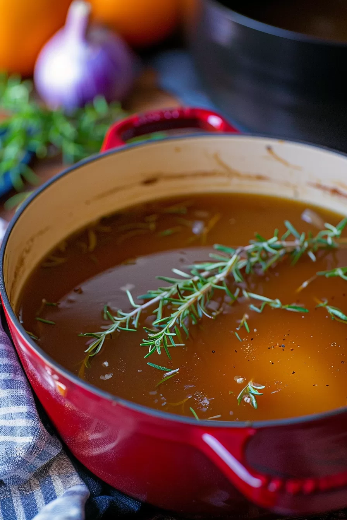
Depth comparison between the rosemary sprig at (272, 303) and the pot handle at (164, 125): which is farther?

pot handle

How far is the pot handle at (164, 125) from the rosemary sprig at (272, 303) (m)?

0.177

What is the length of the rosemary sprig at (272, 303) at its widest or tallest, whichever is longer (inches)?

1.6

